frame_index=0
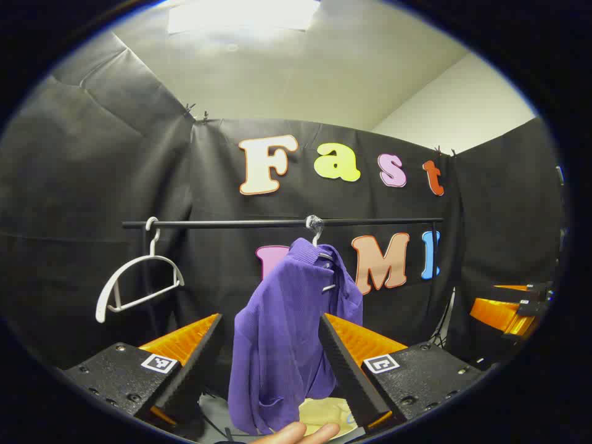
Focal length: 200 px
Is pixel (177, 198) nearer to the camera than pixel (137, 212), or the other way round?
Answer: pixel (137, 212)
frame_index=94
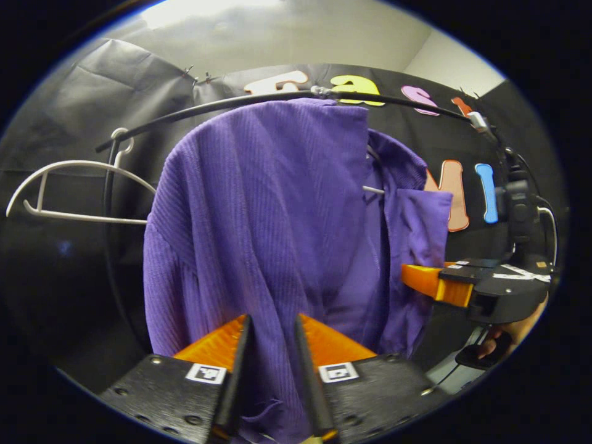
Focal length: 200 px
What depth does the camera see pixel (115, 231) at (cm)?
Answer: 29.7
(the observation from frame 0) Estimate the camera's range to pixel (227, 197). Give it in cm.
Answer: 75.9
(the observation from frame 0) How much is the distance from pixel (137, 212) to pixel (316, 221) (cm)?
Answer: 47.4
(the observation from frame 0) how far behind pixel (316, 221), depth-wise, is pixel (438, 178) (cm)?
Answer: 60.7
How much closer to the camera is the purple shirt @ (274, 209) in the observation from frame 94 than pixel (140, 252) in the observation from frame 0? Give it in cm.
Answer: 28.5
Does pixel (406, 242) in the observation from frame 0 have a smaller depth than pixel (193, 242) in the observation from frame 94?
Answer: No.
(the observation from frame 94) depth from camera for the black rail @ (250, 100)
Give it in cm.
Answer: 22.3
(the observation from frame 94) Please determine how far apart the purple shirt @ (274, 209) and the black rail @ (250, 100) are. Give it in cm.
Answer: 22.0
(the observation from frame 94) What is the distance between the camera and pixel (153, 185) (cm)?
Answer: 42.8
